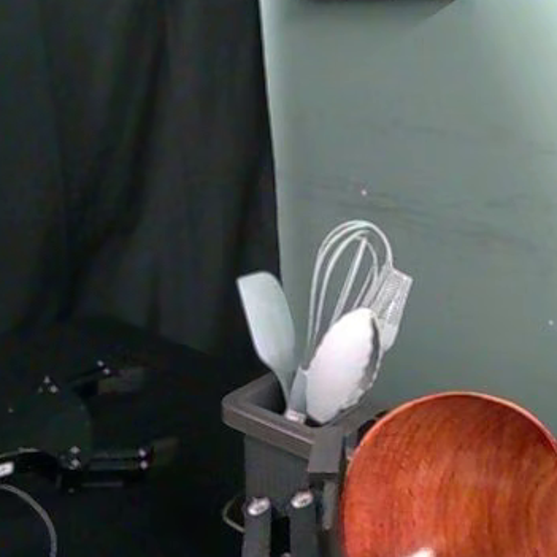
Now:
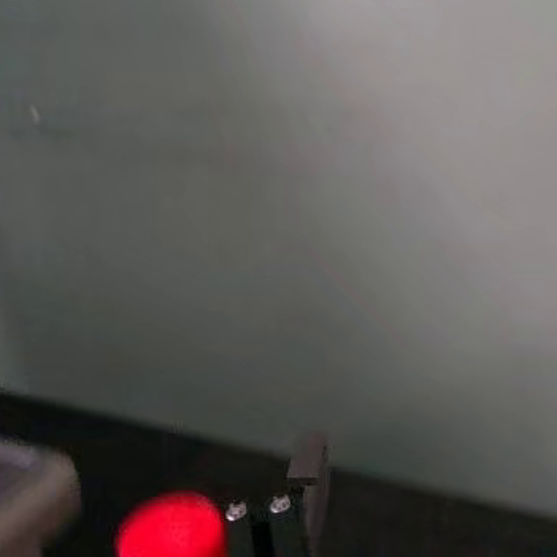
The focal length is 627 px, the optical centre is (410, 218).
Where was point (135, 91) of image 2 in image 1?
[457, 180]
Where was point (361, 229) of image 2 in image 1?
out of view
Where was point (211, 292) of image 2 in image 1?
[496, 355]
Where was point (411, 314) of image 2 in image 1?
out of view
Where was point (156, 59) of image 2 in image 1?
[479, 157]
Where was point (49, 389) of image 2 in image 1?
hidden
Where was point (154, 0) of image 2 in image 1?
[485, 110]
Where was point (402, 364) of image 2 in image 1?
out of view
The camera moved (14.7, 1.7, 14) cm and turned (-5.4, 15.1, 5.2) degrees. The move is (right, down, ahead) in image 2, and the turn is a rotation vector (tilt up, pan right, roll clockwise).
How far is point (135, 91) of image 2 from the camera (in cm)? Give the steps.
In image 1: (457, 180)
Lens distortion: small
Corrected for the turn = (457, 180) rotated by (5.4, -15.1, -5.2) degrees = (283, 122)
Shift in x = 283 - 135 = 148 px
Pixels from centre = 283 - 410 = -127 px
Depth = (focal length * move right - pixels from centre * move ahead) / shift = (627 * 14.7 - (-127) * 14) / 148 = (9216.9 - (-1778)) / 148 = 10994.9 / 148 = 74.3 cm
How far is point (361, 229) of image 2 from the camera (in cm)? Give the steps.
In image 1: out of view, so can't triangulate
Estimated depth ≈ 71.4 cm
